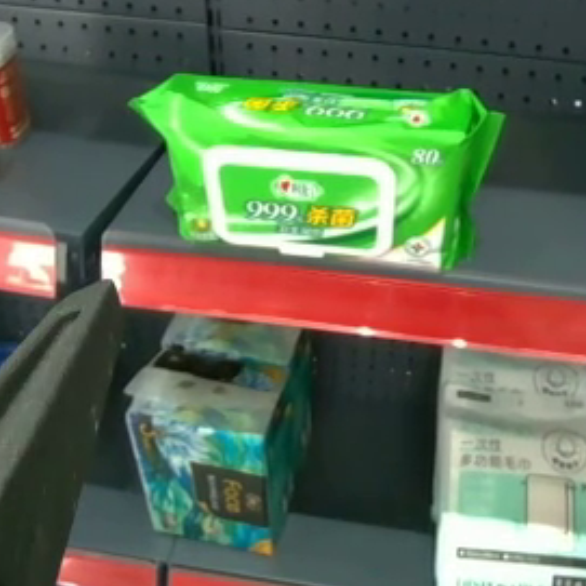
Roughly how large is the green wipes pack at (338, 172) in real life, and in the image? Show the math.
True span ≈ 18.9 cm
Endpoints: (170, 163), (481, 181)
Span in the image = √((481 - 170)² + (181 - 163)²) = 312 px
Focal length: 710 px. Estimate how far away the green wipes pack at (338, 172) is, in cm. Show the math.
Depth = focal length × true span / span in the image = 710 × 18.9 / 312 = 43.0 cm
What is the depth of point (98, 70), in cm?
69.0
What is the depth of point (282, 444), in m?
0.69
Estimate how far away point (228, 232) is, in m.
0.45
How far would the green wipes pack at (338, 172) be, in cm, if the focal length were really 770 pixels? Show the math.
Depth = focal length × true span / span in the image = 770 × 18.9 / 312 = 46.6 cm
